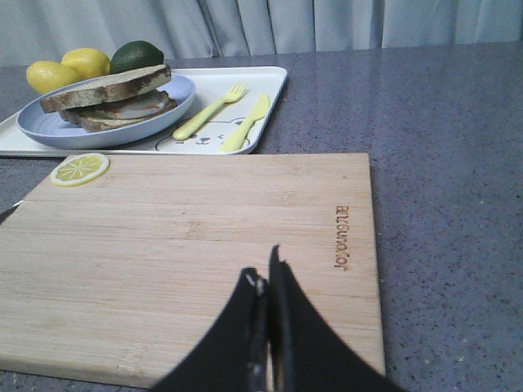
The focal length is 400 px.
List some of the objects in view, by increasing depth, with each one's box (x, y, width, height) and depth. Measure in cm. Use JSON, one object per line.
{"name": "wooden cutting board", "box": [0, 154, 384, 233], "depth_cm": 29.5}
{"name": "lemon slice", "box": [51, 153, 59, 33], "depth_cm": 42.4}
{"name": "yellow plastic knife", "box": [219, 93, 51, 59], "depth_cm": 45.9}
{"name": "sandwich", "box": [40, 65, 137, 67], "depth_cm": 46.2}
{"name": "yellow plastic fork", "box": [172, 82, 74, 58], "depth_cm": 49.6}
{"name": "blue plate", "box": [16, 74, 179, 75], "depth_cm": 54.8}
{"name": "yellow lemon", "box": [26, 60, 55, 34], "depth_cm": 60.1}
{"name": "white tray", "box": [0, 67, 288, 90], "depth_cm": 63.8}
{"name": "yellow lemon", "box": [60, 47, 50, 33], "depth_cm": 64.1}

